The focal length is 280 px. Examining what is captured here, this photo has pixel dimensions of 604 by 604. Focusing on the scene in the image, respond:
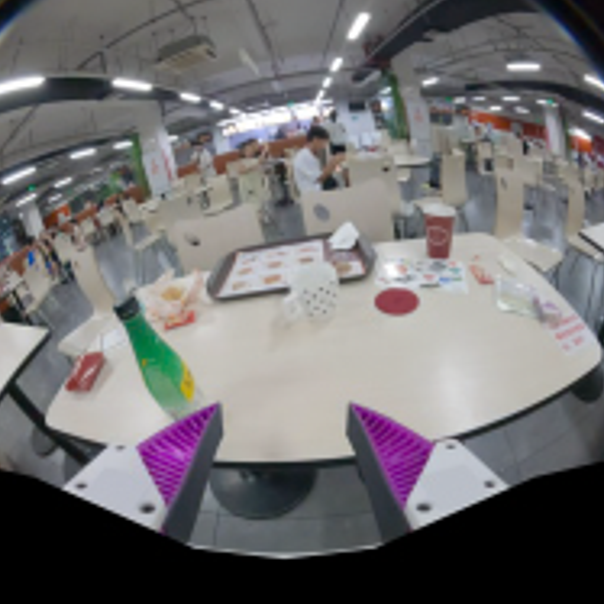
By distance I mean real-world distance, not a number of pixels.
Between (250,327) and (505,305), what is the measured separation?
0.511 meters

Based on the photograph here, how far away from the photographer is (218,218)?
3.234 feet

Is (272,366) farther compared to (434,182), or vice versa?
(434,182)

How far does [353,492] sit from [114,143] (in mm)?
8515

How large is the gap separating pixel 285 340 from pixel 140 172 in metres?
7.620

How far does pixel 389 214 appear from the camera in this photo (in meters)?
1.005

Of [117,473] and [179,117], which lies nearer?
[117,473]

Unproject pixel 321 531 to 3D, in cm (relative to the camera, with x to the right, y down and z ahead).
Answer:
(8.7, 84.3, 77.3)

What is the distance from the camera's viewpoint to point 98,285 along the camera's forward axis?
1.270 metres

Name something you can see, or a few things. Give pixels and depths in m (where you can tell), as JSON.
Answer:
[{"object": "round white table", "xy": [279, 379], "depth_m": 0.417}, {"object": "small clear container", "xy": [318, 295]}, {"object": "dark tray", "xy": [272, 266], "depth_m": 0.740}, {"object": "yellow-green packet", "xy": [156, 366], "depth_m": 0.285}, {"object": "flat red disc", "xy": [398, 302], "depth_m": 0.523}, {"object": "red cup", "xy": [437, 234], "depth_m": 0.603}]

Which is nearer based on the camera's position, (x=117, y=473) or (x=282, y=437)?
(x=117, y=473)

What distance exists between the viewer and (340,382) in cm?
39.3

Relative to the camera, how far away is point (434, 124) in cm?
541.6

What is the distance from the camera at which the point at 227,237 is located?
101.0 cm

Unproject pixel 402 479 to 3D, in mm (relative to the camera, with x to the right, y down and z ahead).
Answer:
(36, 61, 79)

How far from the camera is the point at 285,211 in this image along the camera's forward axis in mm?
3946

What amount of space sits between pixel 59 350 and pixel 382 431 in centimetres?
181.7

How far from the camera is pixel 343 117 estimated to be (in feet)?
20.665
